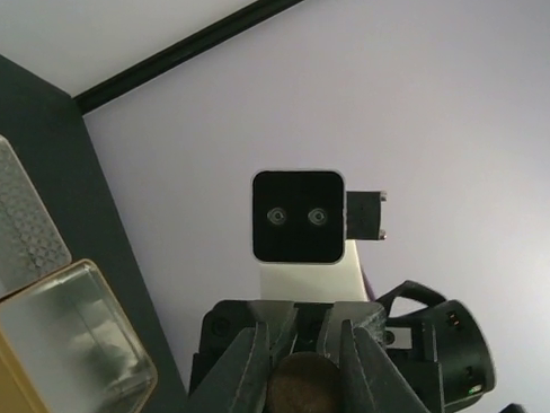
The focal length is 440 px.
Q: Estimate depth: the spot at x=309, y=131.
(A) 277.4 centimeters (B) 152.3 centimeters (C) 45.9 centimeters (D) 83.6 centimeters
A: (D)
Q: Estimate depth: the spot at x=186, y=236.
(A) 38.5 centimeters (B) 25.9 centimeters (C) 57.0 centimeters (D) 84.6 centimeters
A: (D)
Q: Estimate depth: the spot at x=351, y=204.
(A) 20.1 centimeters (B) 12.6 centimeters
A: (A)
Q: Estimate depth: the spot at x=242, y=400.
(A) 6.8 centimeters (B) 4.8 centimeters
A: (A)
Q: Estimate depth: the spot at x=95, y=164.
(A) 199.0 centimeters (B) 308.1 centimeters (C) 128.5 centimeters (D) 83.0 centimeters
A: (D)
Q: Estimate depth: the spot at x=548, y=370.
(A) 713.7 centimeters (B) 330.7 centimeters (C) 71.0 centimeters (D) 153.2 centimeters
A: (C)
